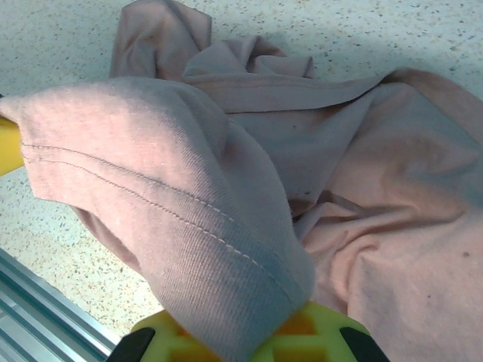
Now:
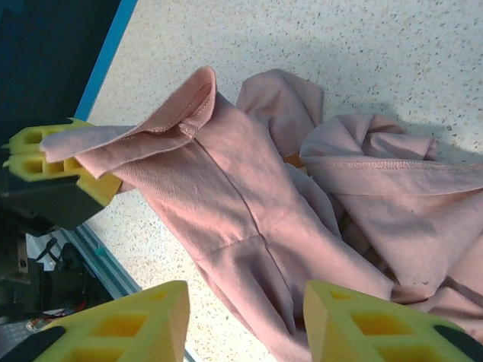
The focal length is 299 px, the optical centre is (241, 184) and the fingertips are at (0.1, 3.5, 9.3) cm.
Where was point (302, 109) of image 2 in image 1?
[188, 38]
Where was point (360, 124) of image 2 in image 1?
[244, 44]
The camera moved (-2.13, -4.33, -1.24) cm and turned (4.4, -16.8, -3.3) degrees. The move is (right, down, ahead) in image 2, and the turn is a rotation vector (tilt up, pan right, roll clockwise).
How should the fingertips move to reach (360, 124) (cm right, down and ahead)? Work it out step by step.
Match in image 1: (244, 44)
Lens distortion: small
Without the rotation = (244, 44) rotated by (-4.4, 16.8, 3.3) degrees = (341, 68)
Shift in y = 68 − 124 = -56 px
Pixels from centre = 68 − 184 = -116 px
Depth = (focal length × move down − pixels from centre × move ahead) / shift = (299 × (-4.33) − (-116) × (-1.24)) / (-56) = (-1294.67 − 143.84) / (-56) = -1438.51 / (-56) = 25.7 cm
Right of the camera = (x − centre x) × depth / focal length = (360 − 241) × 25.7 / 299 = 10.2 cm
Down from the camera = (y − centre y) × depth / focal length = (124 − 184) × 25.7 / 299 = -5.2 cm
From the fingertips = (right, down, depth) − fingertips = (10.2, -5.2, 25.7) − (0.1, 3.5, 9.3) = (10.1, -8.7, 16.4) cm
Between the fingers? no
